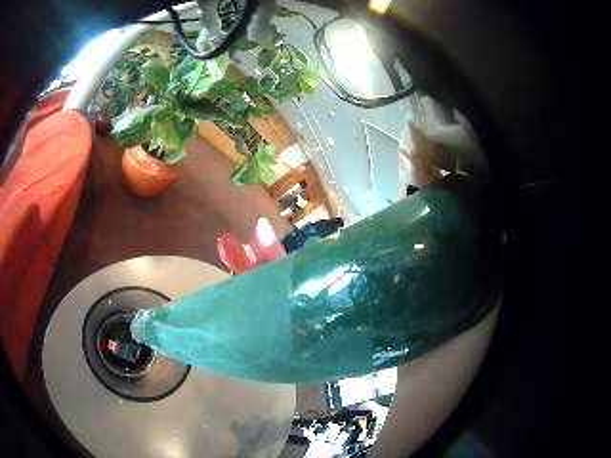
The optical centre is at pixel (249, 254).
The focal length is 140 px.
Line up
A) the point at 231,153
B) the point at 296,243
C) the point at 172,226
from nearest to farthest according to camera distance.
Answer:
the point at 172,226 < the point at 296,243 < the point at 231,153

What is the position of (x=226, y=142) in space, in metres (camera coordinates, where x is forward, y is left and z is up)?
(4.394, 0.847, 4.136)

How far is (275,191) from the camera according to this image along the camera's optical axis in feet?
21.005

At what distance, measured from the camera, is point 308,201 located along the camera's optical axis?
20.387 feet

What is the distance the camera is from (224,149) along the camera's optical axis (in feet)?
15.085

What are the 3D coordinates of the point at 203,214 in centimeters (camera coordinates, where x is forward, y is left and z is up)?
(204.5, 68.7, 58.9)

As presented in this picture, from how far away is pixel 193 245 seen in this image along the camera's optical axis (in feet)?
5.251

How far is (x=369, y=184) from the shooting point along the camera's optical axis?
2783mm

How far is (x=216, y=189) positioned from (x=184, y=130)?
8.670 ft

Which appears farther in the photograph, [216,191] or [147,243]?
[216,191]

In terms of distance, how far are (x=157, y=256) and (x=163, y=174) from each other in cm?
113.5

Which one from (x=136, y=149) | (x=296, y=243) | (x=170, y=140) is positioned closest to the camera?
(x=170, y=140)

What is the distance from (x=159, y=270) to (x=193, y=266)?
13.3 cm

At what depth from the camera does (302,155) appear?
5.206m

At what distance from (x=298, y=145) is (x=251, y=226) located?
4.752 metres

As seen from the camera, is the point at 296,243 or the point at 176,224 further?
the point at 296,243

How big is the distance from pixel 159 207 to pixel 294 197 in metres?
6.203

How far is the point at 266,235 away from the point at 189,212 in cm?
112.3

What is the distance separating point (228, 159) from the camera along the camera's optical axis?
4.858 meters

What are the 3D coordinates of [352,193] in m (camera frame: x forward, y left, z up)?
(3.908, -3.447, 2.021)

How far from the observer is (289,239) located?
99.08 inches

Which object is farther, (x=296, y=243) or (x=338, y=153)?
(x=338, y=153)

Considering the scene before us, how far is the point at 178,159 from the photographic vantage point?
22.97 inches
